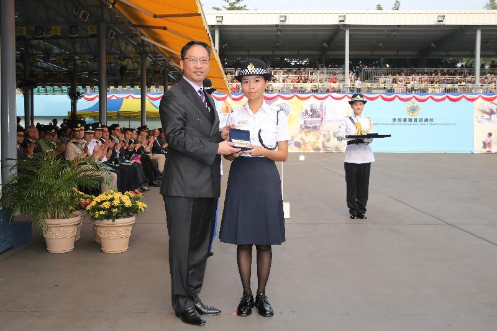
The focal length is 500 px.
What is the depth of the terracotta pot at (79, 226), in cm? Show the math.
Edge pixels: (78, 210), (78, 240)
Real span ≈ 33.6 cm
Apparent span = 240 − 210 = 30 px
Distance from the camera = focal length × real span ÷ apparent span = 500 × 33.6 ÷ 30 = 560.0 cm
